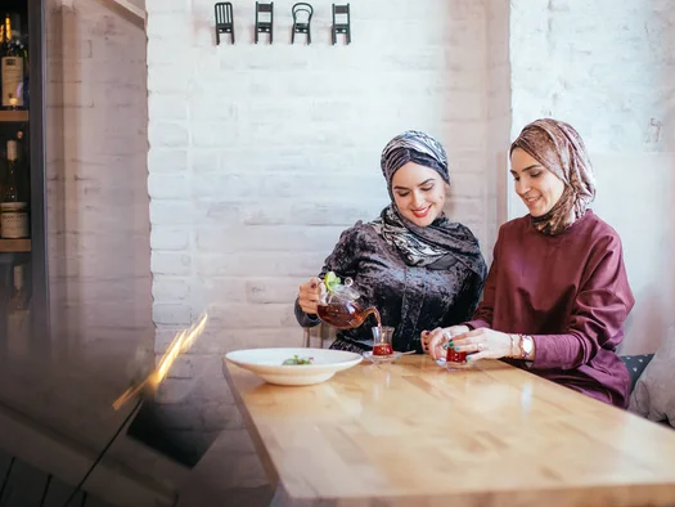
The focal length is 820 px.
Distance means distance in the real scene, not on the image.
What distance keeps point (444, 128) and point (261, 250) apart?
2.44 ft

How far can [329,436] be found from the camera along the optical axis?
4.10ft

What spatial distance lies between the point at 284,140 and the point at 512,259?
36.3 inches

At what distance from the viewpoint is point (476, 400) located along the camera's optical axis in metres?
1.53

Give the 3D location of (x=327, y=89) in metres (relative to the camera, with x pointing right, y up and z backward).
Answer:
(-0.03, 0.55, -2.72)

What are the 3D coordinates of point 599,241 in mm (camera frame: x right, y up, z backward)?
(649, 30, -2018)

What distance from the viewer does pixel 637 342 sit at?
8.17ft

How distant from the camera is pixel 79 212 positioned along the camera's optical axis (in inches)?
113

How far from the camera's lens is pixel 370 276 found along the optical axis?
2.38 metres

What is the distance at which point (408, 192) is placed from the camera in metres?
2.35

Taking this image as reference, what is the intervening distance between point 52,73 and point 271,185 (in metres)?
0.87

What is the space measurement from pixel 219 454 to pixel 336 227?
867mm

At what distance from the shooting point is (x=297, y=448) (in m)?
1.18

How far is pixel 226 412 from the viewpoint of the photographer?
275 centimetres

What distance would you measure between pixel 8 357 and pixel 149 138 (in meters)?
0.87

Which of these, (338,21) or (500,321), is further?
(338,21)

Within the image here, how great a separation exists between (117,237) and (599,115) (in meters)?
1.69

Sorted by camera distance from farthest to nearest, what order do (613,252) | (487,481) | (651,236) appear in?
(651,236) > (613,252) > (487,481)

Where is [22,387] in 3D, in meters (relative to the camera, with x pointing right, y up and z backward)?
(-1.12, -0.48, -2.91)

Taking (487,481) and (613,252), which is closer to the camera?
(487,481)

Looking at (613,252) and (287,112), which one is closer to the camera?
(613,252)

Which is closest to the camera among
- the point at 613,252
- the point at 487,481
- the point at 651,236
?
the point at 487,481

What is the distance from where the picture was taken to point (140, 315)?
2.92 m
